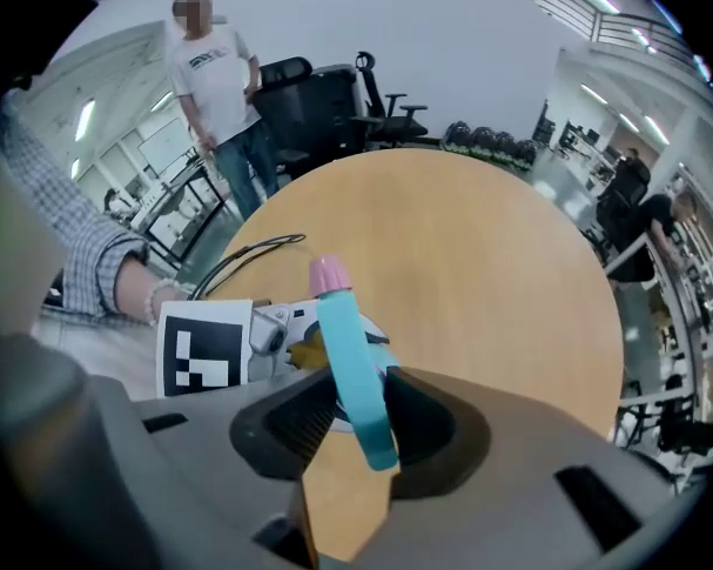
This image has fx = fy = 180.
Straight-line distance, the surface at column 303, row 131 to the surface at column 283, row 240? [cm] About 127.3 centimetres.
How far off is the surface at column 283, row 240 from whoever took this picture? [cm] I'd estimate 34.8 centimetres.
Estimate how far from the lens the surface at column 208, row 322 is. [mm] The depth is 91 millimetres.
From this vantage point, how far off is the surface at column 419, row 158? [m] Maybe 0.466 metres.
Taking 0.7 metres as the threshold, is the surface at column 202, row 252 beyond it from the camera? yes
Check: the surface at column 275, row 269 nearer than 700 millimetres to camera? yes
